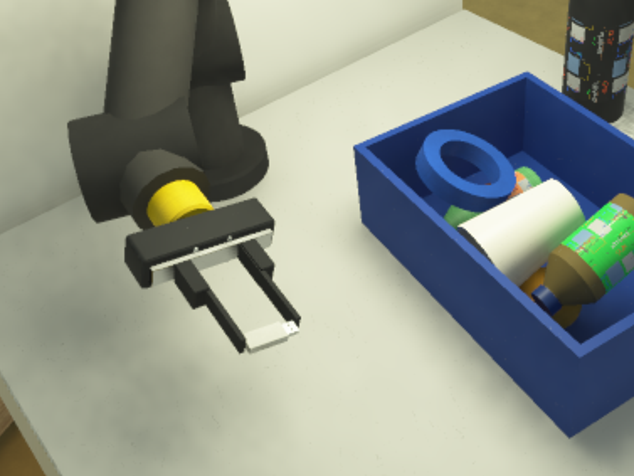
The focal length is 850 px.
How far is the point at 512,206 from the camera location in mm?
859

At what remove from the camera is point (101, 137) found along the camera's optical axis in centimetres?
82.0

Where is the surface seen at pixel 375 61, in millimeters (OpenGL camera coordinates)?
(94, 283, -1341)

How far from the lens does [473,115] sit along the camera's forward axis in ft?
3.404

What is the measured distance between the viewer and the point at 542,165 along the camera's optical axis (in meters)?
1.098

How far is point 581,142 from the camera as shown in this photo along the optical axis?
1.003 meters

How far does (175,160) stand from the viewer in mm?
814

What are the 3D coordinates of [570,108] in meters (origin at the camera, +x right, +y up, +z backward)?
(0.304, 0.155, -0.992)

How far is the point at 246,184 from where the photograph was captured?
3.681ft

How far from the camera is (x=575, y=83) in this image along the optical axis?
1.122 metres

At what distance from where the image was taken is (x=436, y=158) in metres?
0.941

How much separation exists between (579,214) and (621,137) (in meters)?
0.145

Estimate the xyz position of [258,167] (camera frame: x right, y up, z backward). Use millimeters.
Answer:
(-77, 94, -1127)

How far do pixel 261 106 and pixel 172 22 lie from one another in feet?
1.534
